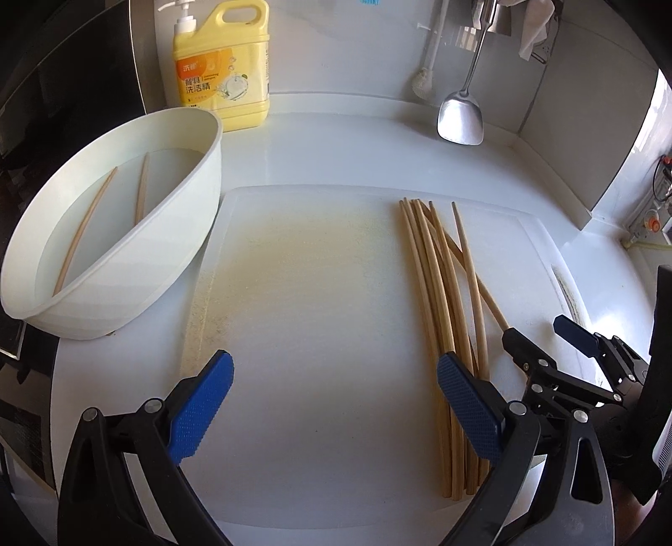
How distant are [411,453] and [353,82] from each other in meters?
0.498

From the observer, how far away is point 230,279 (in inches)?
6.83

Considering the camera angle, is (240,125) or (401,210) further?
(240,125)

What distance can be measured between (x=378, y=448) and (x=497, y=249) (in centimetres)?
20.9

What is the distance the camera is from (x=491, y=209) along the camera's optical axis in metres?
0.255

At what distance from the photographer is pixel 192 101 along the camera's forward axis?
0.259 meters

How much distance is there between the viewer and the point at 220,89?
0.259 metres

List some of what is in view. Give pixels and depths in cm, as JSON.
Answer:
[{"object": "basin", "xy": [168, 252], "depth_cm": 14.4}]

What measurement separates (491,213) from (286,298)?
0.243m

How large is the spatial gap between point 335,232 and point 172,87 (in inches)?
16.72

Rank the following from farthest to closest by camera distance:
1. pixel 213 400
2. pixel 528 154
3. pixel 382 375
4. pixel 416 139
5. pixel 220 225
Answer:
pixel 528 154 > pixel 416 139 > pixel 220 225 > pixel 382 375 > pixel 213 400

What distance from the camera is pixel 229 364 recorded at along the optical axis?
102 millimetres

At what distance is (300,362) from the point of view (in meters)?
0.147

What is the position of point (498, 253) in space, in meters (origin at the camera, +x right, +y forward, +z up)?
(0.159, 0.216, 0.027)

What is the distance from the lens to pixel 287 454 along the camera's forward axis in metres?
0.117

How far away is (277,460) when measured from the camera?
11.4 cm

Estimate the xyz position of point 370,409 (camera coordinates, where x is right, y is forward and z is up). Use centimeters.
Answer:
(2.0, 13.5, -7.4)

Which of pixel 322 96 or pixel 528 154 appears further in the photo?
pixel 528 154
